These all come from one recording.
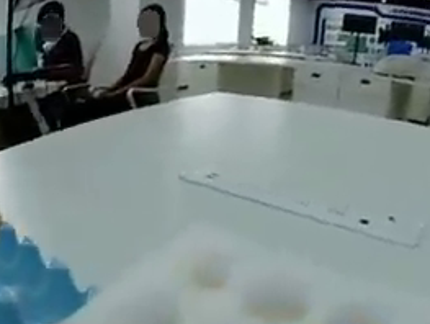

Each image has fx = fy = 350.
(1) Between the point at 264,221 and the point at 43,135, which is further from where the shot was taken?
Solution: I think the point at 43,135.
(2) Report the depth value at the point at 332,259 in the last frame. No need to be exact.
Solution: Maybe 1 foot.
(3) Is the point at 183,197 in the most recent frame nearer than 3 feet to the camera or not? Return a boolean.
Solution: true
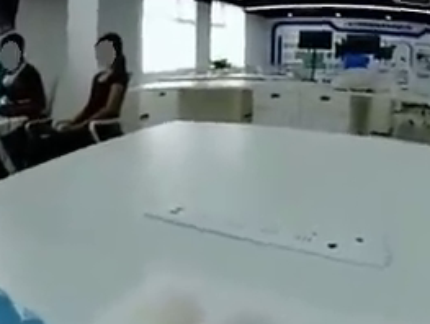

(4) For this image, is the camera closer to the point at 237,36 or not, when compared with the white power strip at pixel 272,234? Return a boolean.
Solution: false
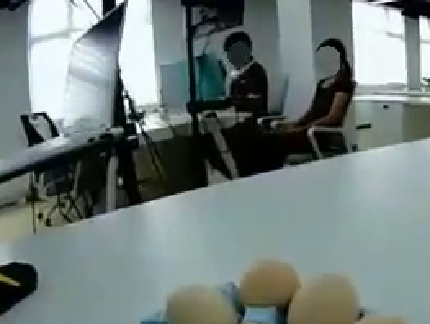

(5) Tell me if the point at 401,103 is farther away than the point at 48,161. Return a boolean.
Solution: true
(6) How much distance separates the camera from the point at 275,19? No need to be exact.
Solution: It's 17 feet away.
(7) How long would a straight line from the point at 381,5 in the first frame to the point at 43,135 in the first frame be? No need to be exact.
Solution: Looks like 21 feet.
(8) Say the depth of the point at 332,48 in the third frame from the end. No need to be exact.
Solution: Approximately 20 feet.
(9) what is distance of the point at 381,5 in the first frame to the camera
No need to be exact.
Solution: Its depth is about 19 feet.
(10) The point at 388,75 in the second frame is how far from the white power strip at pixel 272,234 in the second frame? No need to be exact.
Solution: 9 feet or so.
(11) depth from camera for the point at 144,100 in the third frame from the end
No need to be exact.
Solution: The point at 144,100 in the third frame from the end sits about 8 feet away.
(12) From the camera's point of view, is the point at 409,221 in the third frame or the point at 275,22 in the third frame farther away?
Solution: Probably the point at 275,22 in the third frame.
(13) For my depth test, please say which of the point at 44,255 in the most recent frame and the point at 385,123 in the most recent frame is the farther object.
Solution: The point at 385,123 in the most recent frame, by depth.
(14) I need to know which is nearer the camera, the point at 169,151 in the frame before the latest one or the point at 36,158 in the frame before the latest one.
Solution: The nearer one is the point at 169,151 in the frame before the latest one.
